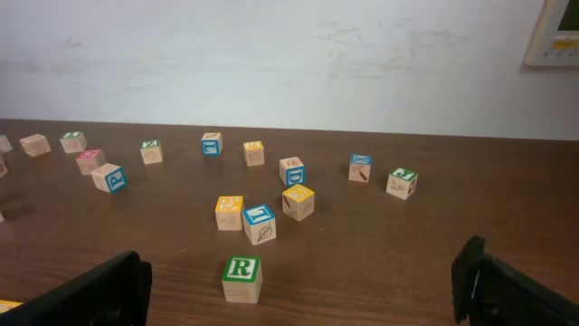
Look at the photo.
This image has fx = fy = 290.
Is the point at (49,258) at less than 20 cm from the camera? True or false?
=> false
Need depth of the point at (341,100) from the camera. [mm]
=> roughly 590 mm
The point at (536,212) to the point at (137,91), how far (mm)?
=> roughly 737 mm
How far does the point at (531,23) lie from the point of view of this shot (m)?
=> roughly 0.481 m
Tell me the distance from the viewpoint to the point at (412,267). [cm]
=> roughly 30.7 cm
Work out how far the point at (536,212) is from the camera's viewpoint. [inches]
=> roughly 15.0 in
